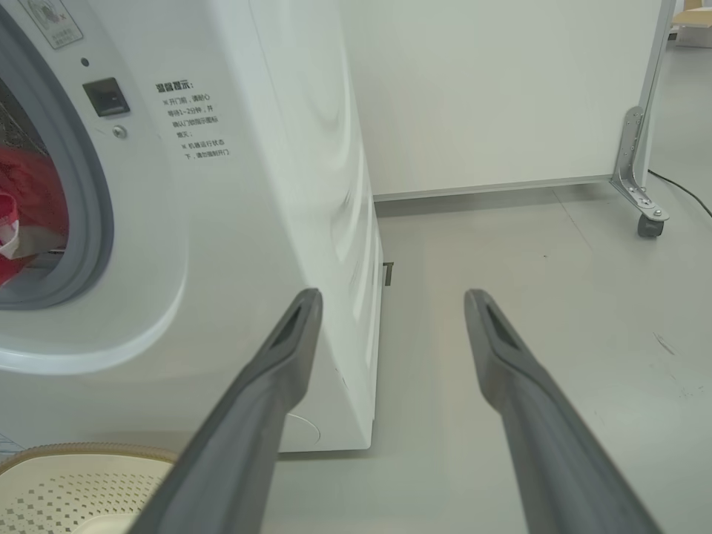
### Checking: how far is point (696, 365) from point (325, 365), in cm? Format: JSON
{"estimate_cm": 57.1}

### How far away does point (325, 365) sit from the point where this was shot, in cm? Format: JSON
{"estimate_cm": 36.6}

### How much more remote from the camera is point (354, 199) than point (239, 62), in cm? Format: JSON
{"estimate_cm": 34.1}

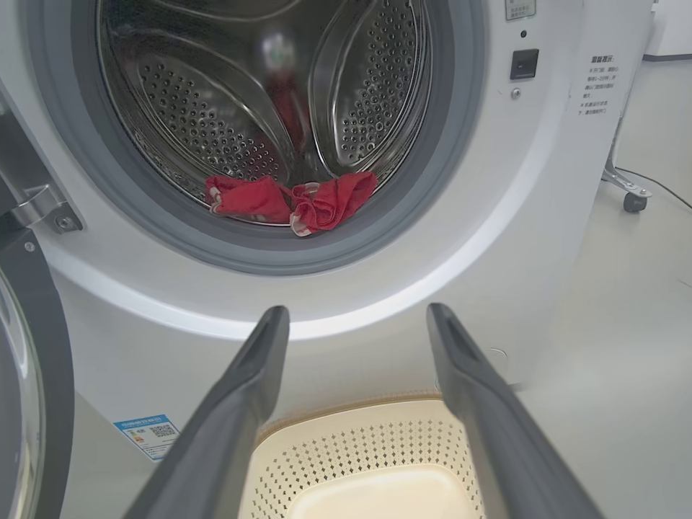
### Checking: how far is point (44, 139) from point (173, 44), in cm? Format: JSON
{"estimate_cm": 37.3}

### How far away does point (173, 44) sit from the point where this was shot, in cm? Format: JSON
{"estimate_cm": 54.2}

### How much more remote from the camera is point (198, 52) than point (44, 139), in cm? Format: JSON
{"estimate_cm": 29.4}

